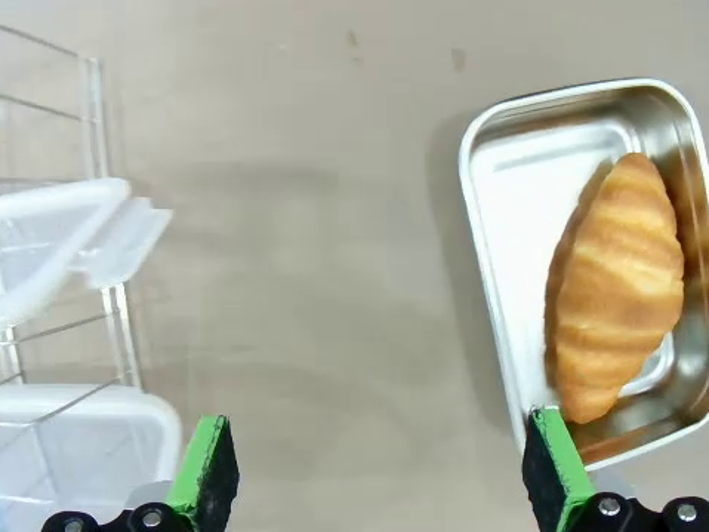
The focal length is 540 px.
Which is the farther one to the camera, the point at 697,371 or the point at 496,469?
the point at 496,469

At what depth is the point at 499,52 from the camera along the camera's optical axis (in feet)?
0.894

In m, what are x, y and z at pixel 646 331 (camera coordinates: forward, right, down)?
(0.240, 0.146, 0.032)

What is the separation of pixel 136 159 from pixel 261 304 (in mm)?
111

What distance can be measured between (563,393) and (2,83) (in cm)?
39.7

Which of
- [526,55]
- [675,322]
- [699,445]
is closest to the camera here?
[675,322]

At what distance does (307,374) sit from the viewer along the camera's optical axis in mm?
298

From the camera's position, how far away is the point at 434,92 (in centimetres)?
27.7

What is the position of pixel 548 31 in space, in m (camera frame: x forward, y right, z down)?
(0.269, 0.109, -0.132)

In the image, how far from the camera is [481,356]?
292 mm

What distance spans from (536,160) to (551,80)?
1.85 inches

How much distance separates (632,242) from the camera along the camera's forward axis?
9.40 inches

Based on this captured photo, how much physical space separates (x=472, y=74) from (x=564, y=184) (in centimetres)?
7.8

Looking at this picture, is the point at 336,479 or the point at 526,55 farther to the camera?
the point at 336,479

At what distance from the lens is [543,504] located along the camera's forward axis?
108 mm

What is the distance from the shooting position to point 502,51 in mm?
272

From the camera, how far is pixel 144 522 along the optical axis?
0.294 ft

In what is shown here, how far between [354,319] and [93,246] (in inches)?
5.98

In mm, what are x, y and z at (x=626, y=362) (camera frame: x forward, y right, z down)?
(249, 140, 49)

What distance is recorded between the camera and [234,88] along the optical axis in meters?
0.282

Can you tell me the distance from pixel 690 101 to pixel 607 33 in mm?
66

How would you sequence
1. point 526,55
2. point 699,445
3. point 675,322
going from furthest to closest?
point 699,445
point 526,55
point 675,322

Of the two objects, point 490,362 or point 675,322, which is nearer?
point 675,322
